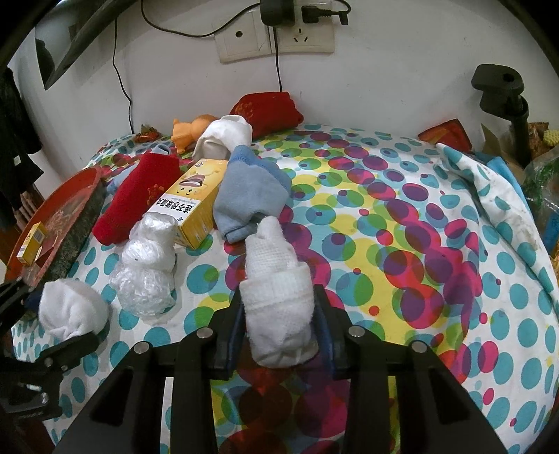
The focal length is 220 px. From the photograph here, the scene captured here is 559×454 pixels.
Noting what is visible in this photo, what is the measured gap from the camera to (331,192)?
0.19m

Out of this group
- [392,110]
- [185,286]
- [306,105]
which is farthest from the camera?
[306,105]

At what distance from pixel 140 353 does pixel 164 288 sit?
0.227ft

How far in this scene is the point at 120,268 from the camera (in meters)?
0.12

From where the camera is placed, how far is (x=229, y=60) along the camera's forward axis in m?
0.24

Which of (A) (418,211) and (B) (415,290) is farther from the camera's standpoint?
(A) (418,211)

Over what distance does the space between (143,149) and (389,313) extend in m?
0.47

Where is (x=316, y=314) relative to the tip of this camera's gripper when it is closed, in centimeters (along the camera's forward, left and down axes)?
(-3.8, -1.5, -0.2)

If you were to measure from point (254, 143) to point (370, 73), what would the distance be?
0.19 m

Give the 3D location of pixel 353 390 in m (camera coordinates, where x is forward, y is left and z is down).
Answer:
(0.053, -0.024, 0.049)

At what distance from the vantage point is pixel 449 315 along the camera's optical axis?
0.301 ft

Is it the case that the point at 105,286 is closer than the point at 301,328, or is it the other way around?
the point at 301,328

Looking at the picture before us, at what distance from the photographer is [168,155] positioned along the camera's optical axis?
17.5 centimetres

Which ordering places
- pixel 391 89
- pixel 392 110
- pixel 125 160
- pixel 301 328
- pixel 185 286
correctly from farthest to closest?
pixel 125 160
pixel 392 110
pixel 391 89
pixel 185 286
pixel 301 328

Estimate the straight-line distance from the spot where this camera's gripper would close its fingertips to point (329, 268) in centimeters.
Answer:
3.7

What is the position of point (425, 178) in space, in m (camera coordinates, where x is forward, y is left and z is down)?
(0.188, -0.158, -0.063)

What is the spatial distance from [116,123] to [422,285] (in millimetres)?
658

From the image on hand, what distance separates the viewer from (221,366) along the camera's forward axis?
64 mm

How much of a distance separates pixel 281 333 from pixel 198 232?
11.2 centimetres

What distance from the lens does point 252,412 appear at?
0.09 metres

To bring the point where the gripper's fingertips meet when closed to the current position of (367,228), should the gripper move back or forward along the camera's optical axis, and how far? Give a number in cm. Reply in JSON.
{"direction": "forward", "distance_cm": 2.8}

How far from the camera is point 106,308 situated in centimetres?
12.3

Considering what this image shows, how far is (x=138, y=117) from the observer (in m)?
0.35

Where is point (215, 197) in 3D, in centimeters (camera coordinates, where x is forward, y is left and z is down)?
(17.0, 5.2, -3.3)

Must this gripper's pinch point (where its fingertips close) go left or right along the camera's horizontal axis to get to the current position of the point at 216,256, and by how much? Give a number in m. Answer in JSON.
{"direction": "left", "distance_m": 0.049}

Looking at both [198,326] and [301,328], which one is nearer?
[301,328]

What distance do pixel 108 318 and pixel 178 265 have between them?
3.28 inches
